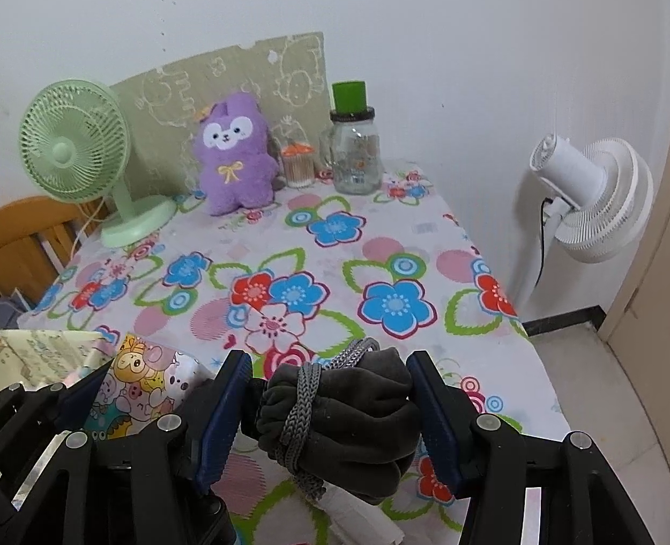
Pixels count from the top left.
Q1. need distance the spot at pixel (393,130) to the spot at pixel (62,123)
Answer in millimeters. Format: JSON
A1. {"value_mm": 611}

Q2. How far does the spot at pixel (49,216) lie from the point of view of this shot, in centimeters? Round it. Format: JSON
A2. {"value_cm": 61}

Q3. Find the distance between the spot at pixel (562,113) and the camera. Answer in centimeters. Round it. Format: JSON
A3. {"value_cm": 59}

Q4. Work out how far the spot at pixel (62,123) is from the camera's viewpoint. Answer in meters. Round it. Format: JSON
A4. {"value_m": 0.33}

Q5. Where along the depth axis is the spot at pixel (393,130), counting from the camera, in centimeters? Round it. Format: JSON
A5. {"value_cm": 63}

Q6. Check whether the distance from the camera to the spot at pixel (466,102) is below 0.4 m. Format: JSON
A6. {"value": false}

